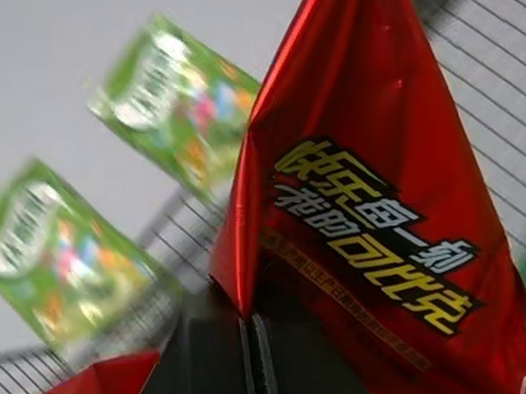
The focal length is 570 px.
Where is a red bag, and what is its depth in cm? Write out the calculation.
Position in the image: (362, 209)
Opposite edges: (216, 277), (480, 174)
Size in pixels = sqrt((480 - 216)**2 + (277 - 174)**2) = 283 px
True size ~ 4.5 cm
Depth = focal length * true size / size in pixels = 570 * 4.5 / 283 = 9.1 cm
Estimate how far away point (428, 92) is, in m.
0.081
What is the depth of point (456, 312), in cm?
10.8
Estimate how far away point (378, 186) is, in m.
0.091
